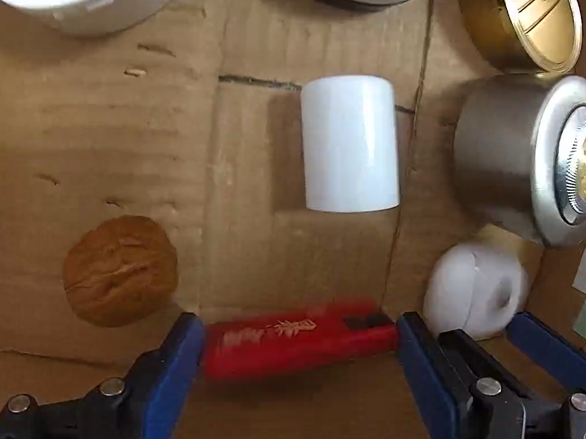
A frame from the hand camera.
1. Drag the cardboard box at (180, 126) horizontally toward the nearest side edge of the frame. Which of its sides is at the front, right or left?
Left
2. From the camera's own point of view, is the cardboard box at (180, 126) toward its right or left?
Left
